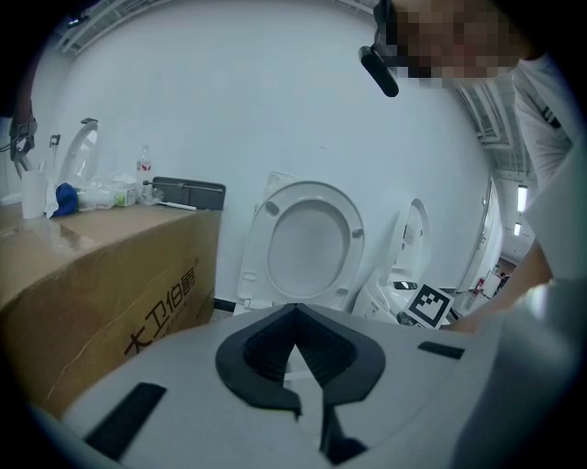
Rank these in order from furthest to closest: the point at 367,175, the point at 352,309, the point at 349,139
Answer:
the point at 352,309
the point at 367,175
the point at 349,139

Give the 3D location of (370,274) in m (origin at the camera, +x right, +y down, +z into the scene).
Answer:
(0.511, 0.258, 0.835)

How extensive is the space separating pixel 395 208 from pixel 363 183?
0.956 feet

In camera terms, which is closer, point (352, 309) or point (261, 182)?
point (261, 182)

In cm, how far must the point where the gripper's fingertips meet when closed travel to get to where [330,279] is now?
34.9

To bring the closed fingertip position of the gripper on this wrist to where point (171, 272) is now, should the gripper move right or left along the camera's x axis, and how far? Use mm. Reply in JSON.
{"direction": "left", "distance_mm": 329}

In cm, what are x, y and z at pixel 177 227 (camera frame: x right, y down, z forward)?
(-29.2, -2.1, 29.2)

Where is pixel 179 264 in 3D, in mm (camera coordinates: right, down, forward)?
(-326, 82, 329)

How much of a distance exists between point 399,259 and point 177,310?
1061 millimetres

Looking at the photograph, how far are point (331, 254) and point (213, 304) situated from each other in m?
0.767

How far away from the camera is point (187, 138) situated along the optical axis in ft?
1.596

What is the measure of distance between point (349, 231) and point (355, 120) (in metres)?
0.653

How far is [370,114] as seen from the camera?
1.892 feet

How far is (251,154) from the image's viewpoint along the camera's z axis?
1.864 feet

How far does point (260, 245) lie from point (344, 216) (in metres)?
0.257

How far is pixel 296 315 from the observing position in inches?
3.82

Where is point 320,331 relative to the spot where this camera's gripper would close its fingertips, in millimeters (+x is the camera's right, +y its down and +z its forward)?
(9, 5, -36)

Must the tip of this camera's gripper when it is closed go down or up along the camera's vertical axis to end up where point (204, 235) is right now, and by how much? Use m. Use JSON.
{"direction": "up", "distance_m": 0.053}

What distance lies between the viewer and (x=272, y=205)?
35.7 centimetres

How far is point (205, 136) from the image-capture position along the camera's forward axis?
50.4 cm

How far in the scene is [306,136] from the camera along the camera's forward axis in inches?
22.80

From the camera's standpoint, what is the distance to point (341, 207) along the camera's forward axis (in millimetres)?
390

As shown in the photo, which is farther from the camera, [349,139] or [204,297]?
[349,139]

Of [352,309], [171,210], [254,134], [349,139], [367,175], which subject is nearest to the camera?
[171,210]

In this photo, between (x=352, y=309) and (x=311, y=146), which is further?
(x=352, y=309)

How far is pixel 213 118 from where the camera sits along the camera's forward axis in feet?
1.591

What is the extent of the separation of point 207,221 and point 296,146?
513 mm
